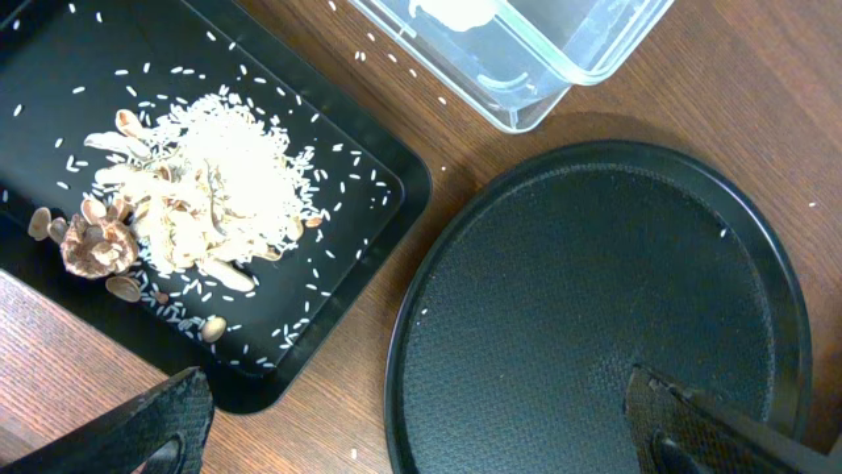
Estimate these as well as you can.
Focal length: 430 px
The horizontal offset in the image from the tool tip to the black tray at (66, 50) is twenty-two centimetres left.
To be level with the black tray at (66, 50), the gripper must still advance twenty-one centimetres.
